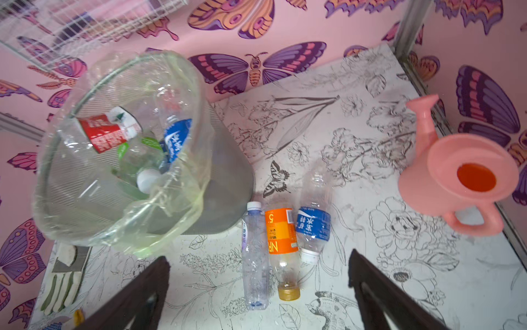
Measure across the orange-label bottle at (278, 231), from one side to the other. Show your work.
Real span ≈ 5.4 cm
Edges: (267, 233), (295, 229)
Span in the image = √((295 - 267)² + (233 - 229)²) = 28 px
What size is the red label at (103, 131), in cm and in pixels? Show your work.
Real span ≈ 5.5 cm
Edges: (95, 116), (112, 147)
Span in the image = √((112 - 95)² + (147 - 116)²) = 35 px
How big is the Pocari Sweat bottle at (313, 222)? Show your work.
Real span ≈ 20.9 cm
Edges: (308, 263), (321, 161)
Span in the image = √((321 - 308)² + (263 - 161)²) = 103 px
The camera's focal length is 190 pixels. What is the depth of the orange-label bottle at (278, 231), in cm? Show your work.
Depth = focal length × real span / span in the image = 190 × 5.4 / 28 = 36.6 cm
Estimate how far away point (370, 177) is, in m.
0.398
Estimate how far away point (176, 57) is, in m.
0.266
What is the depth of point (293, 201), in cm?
42.7
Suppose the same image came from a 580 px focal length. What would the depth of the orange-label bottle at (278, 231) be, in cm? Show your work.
Depth = focal length × real span / span in the image = 580 × 5.4 / 28 = 111.9 cm
